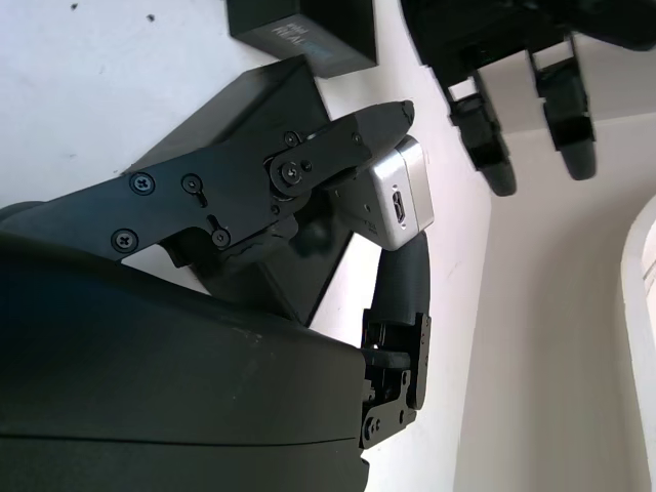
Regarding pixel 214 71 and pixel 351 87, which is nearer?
pixel 214 71

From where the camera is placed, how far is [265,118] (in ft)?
0.488

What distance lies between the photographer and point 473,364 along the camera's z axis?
2.385 feet

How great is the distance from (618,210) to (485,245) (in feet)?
0.978

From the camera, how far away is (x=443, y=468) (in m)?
0.540

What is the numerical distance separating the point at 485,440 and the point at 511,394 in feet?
0.305

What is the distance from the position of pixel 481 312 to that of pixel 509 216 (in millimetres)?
250

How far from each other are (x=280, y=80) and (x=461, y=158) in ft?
1.791

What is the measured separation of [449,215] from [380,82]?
0.279 m

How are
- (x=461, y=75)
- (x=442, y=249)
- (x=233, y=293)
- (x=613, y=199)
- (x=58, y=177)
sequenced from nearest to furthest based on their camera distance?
(x=58, y=177) → (x=233, y=293) → (x=461, y=75) → (x=442, y=249) → (x=613, y=199)

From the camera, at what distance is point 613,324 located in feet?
2.368

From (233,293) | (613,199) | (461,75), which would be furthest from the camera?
(613,199)

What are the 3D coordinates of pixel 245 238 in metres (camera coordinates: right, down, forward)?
(-0.019, -0.002, 0.084)

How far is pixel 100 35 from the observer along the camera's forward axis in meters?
0.136

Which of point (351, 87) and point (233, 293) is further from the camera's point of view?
point (351, 87)

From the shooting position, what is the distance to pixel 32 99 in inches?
4.65

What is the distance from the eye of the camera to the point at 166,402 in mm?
57

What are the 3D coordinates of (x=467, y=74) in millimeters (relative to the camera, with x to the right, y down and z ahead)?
(81, -107, 247)

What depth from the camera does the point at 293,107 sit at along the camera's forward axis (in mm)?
164

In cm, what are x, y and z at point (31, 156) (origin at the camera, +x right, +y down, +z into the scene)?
(-9.0, -2.7, 11.7)

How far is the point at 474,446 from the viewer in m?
0.645

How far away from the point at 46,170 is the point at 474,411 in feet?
2.335

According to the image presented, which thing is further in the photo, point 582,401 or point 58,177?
point 582,401
